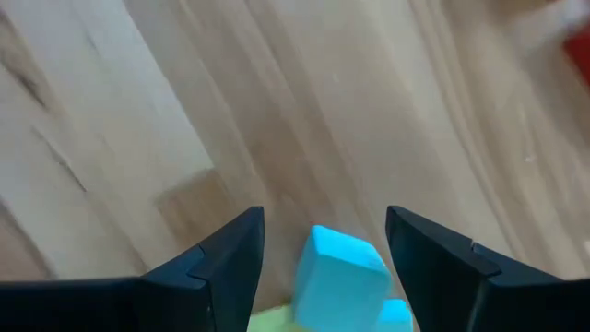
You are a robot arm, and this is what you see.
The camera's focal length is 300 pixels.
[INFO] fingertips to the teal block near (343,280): 0.2 in to the right; 0.7 in down; 0.5 in back.
